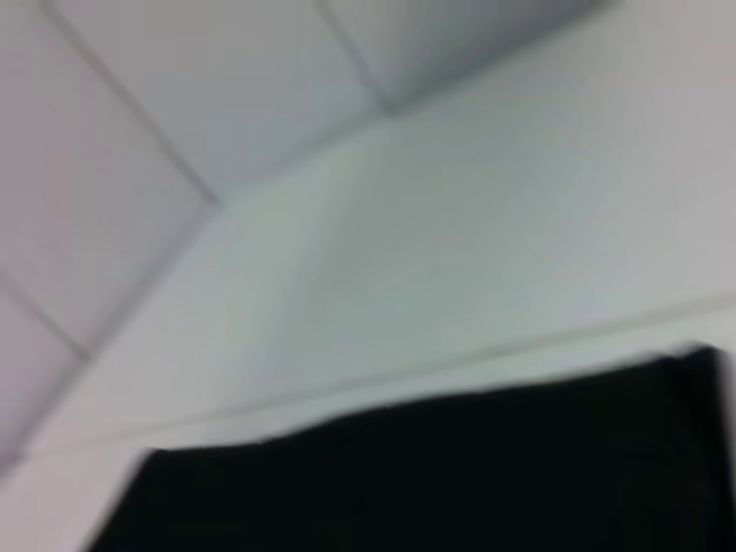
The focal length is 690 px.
Is the camera closer to pixel (516, 23) than to pixel (695, 378)? Write 1 for yes and 0 for no.
0

How far does pixel (642, 316) lie from the point of view of this shot?
42.8 centimetres

is pixel (589, 257) closer than 31 centimetres to the camera
Write 1 for yes and 0 for no.
0

